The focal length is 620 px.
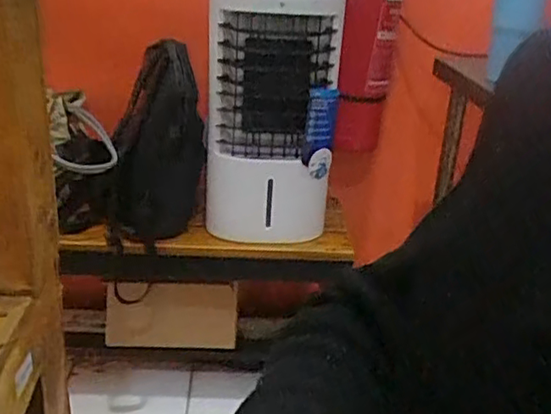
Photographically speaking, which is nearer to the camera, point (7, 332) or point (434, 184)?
point (7, 332)

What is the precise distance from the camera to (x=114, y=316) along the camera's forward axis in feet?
4.401

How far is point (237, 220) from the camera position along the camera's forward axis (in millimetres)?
1246

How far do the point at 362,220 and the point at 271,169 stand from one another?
36.2 cm

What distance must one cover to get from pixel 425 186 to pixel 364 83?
0.328 m

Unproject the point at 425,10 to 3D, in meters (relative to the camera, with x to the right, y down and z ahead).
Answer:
(0.324, -0.422, 1.318)

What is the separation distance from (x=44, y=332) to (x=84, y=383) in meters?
1.099

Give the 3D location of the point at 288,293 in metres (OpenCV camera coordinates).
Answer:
(0.032, 0.209, 1.483)

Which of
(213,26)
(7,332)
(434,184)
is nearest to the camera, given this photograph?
(7,332)

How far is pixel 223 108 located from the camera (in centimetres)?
115.6

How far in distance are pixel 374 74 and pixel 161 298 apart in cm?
66.9

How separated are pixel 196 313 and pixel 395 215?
54.1 centimetres

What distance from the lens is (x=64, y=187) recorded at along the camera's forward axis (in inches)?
47.74

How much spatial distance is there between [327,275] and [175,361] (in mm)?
425

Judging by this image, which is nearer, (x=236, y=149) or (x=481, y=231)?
(x=236, y=149)

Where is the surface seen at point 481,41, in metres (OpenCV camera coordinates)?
(0.485, -0.389, 1.438)

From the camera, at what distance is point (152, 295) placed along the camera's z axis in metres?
1.324

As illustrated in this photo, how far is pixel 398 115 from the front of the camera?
1.345 metres

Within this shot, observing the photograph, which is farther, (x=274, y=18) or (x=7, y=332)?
(x=274, y=18)

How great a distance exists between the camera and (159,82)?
110.2cm

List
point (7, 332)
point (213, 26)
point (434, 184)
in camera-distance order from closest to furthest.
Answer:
point (7, 332)
point (213, 26)
point (434, 184)

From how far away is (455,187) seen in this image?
1453mm

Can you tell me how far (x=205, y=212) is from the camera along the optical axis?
122.5 centimetres
